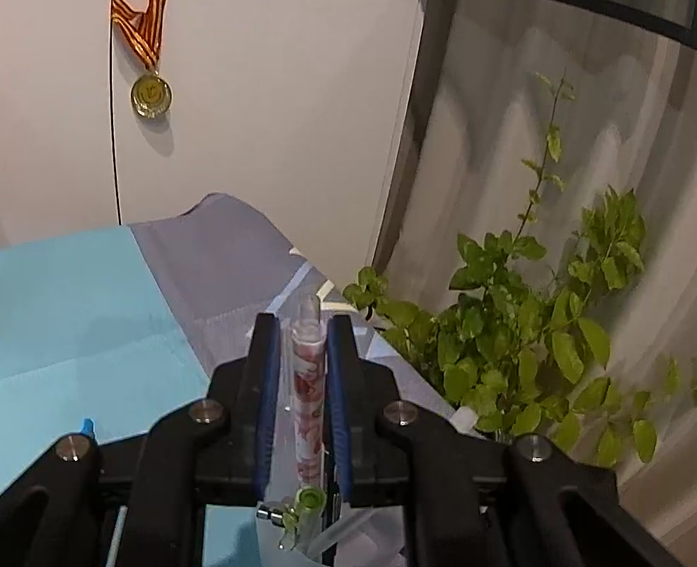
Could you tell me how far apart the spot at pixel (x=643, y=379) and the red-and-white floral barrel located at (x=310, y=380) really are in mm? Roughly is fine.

750

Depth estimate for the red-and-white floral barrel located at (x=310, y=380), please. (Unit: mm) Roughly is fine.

123

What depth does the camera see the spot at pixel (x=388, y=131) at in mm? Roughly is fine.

806

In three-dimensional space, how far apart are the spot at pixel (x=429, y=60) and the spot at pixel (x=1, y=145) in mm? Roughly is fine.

761

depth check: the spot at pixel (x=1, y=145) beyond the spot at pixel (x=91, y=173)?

no

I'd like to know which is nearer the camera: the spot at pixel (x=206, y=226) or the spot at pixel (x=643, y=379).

spot at pixel (x=206, y=226)

